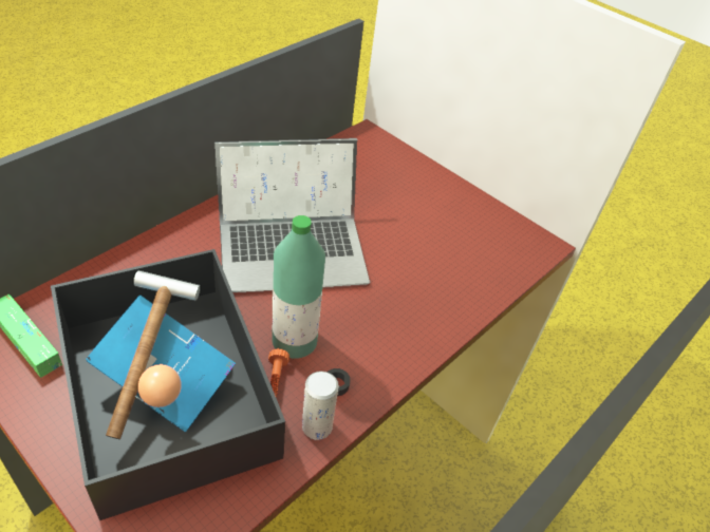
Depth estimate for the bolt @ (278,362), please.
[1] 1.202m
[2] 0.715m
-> [1]
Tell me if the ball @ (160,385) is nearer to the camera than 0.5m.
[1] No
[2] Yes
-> [1]
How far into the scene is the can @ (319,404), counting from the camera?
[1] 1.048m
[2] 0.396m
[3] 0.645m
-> [1]
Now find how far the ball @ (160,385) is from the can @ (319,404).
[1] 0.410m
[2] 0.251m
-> [2]
